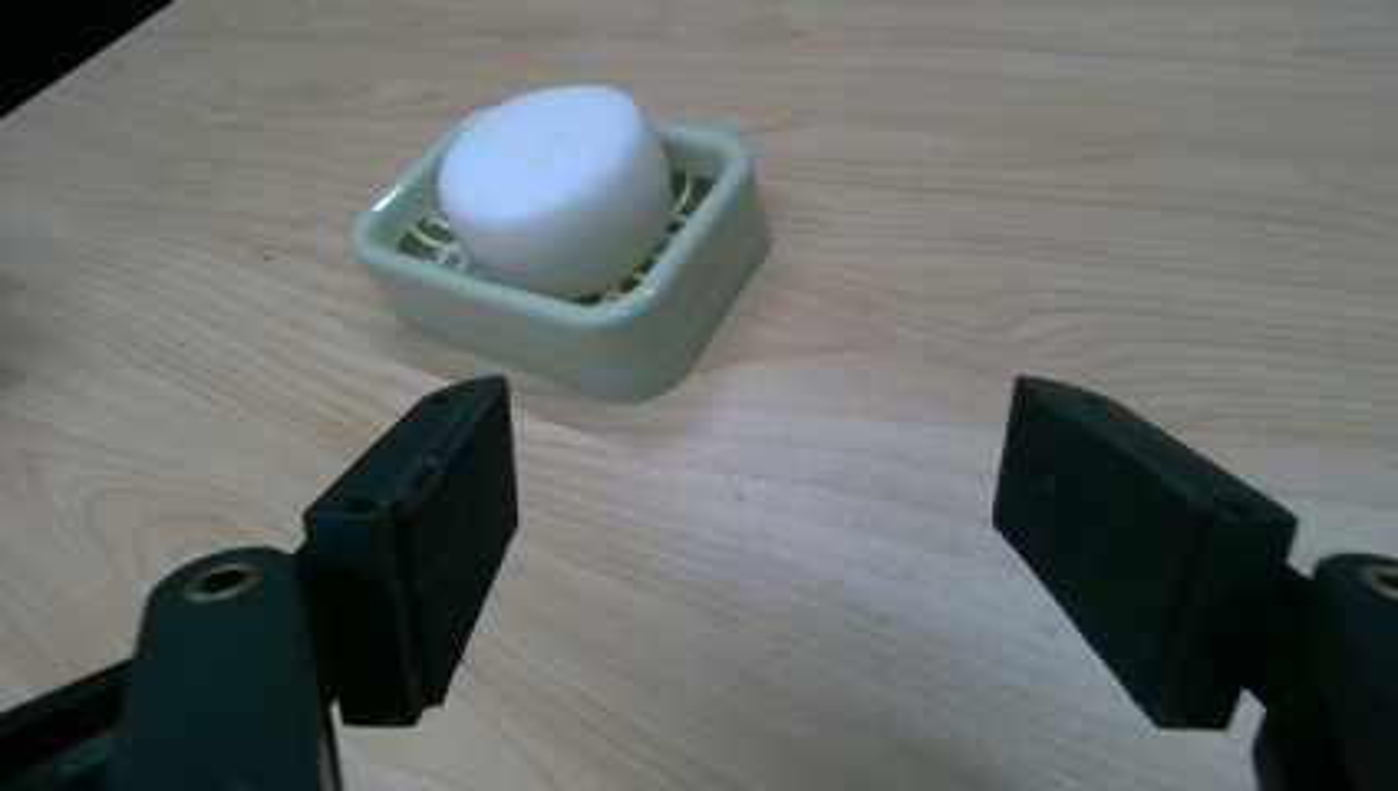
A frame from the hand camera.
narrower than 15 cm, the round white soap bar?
Yes.
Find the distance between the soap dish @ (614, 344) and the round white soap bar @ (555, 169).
5.0 cm.
